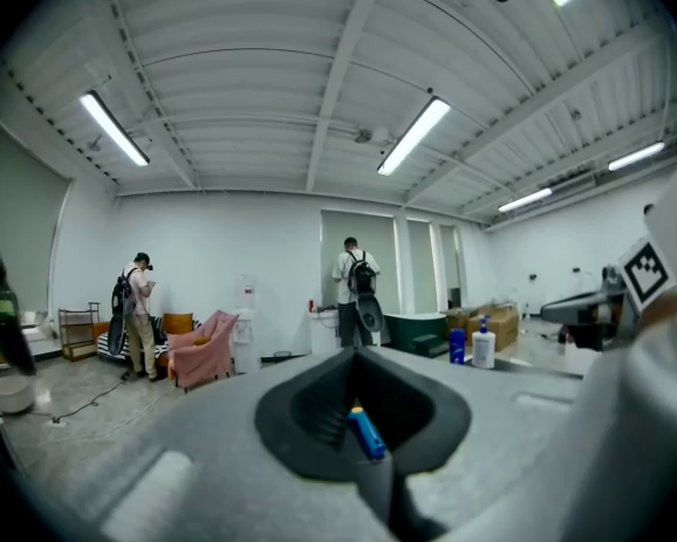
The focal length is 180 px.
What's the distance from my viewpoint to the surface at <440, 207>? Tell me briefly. Estimated at 3.34 m.
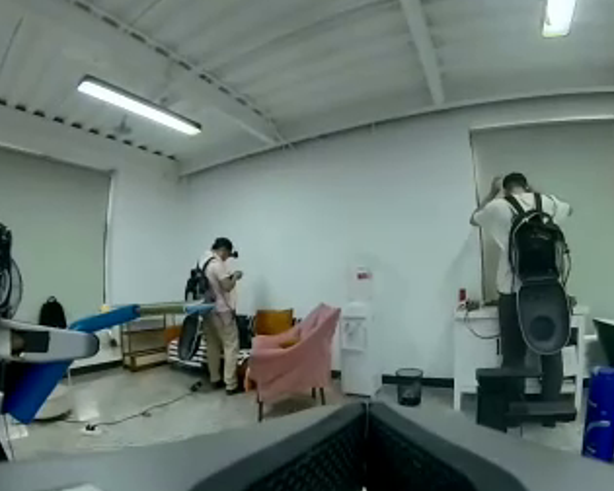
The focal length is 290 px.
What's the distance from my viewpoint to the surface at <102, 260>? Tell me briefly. Estimated at 3.57 m.
